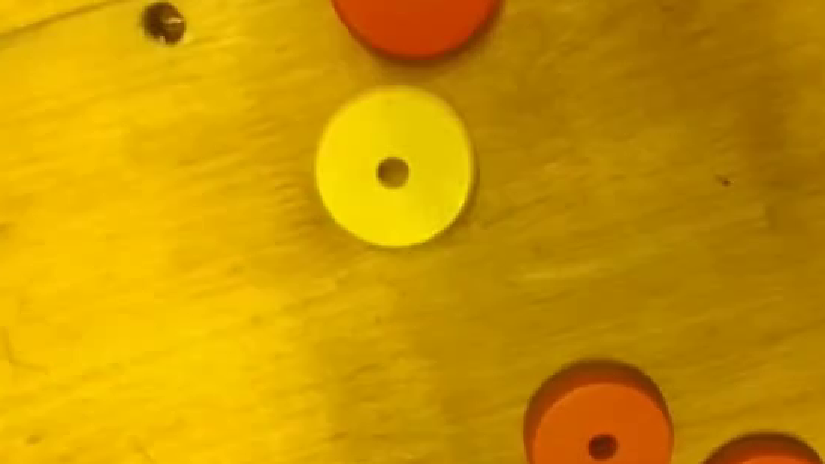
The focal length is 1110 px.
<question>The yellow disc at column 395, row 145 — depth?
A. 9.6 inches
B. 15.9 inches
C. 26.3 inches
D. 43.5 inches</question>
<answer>A</answer>
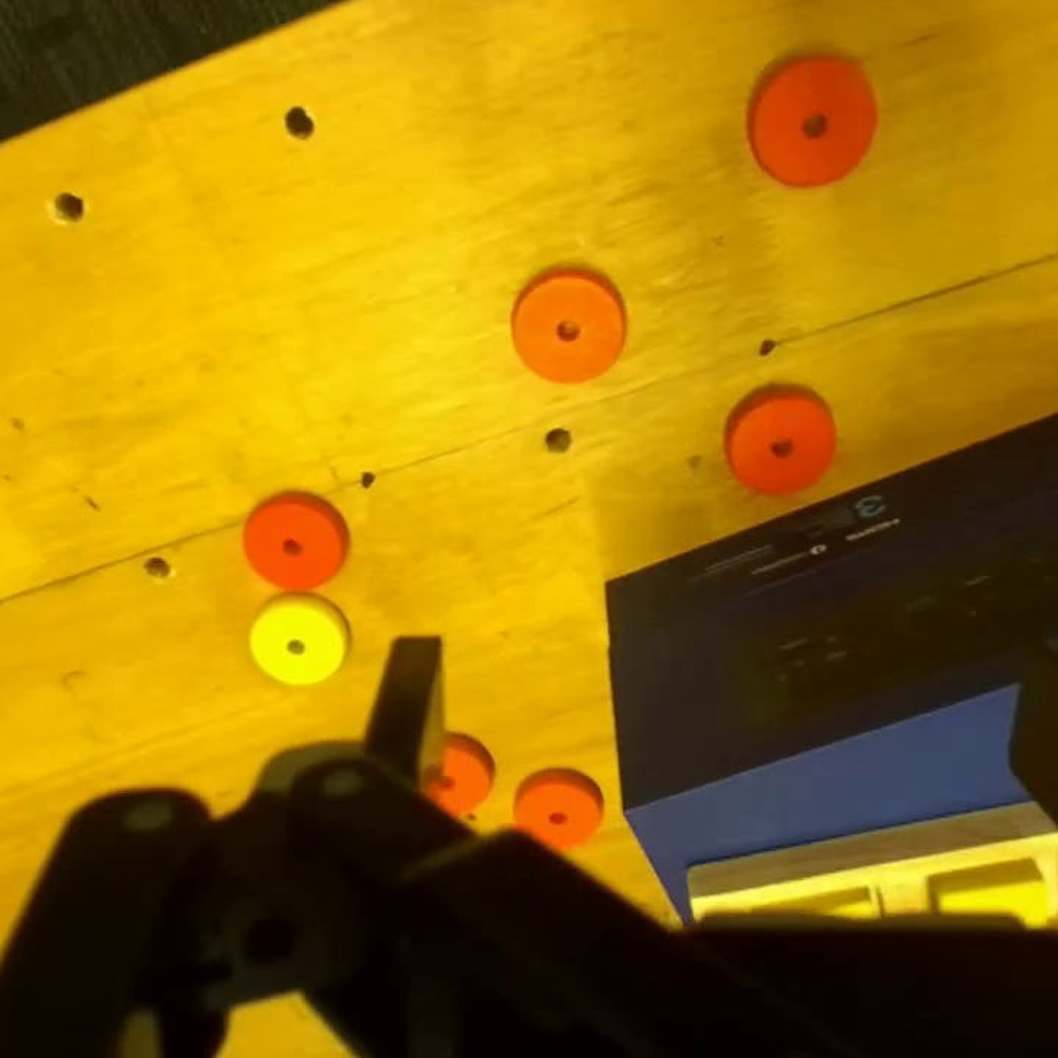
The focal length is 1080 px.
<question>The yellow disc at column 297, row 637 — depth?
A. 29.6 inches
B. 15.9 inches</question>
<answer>B</answer>
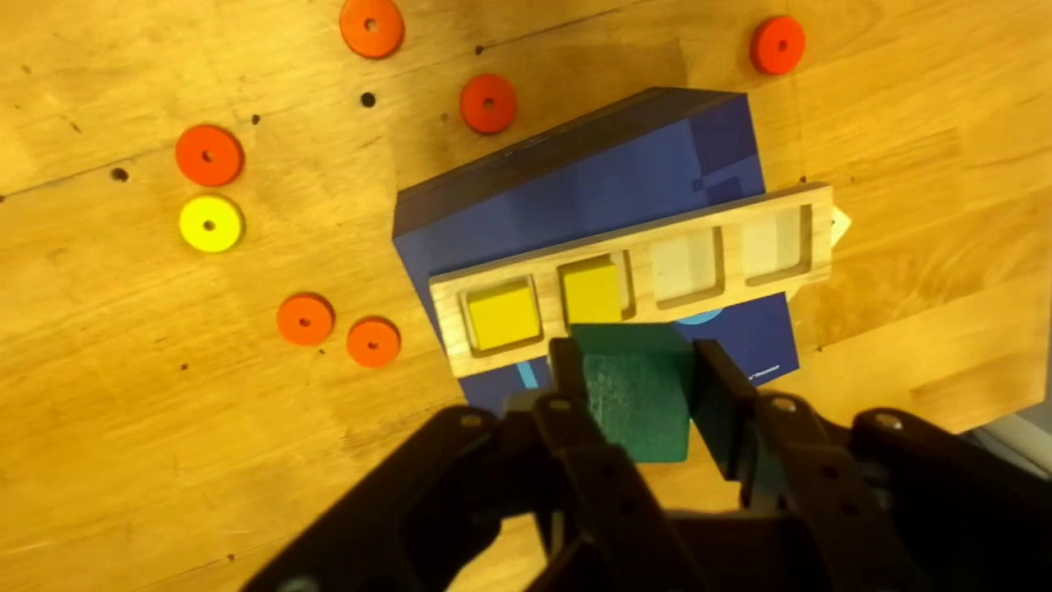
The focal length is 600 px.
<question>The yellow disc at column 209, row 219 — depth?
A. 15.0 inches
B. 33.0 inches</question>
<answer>A</answer>
